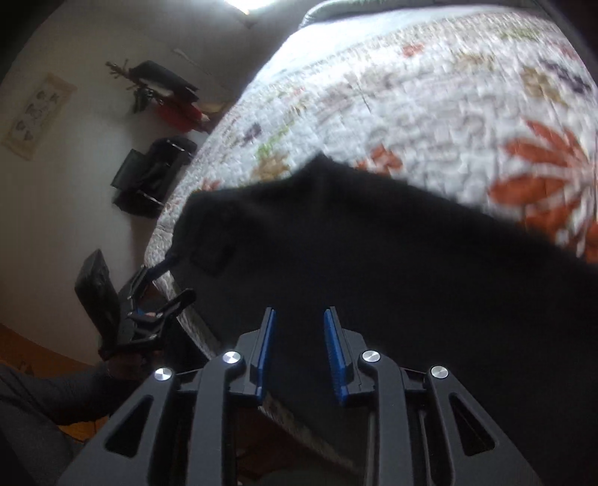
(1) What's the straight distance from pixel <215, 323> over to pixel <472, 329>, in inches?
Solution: around 11.1 in
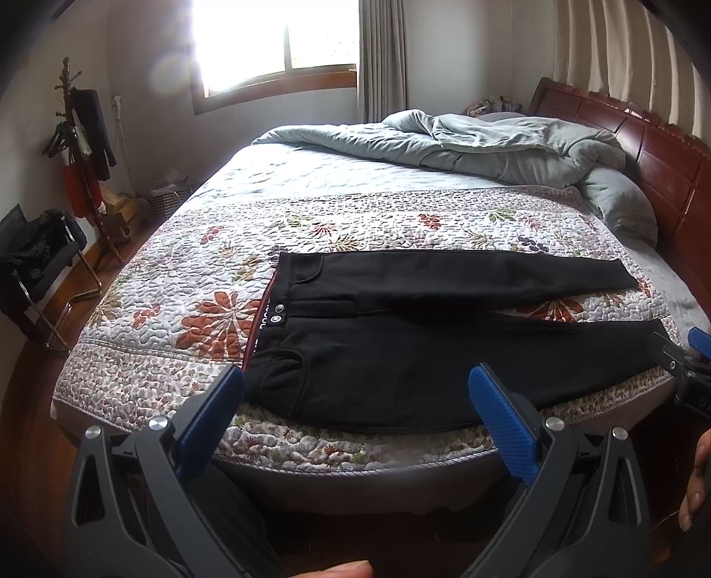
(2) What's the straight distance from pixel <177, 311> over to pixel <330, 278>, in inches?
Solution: around 12.3 in
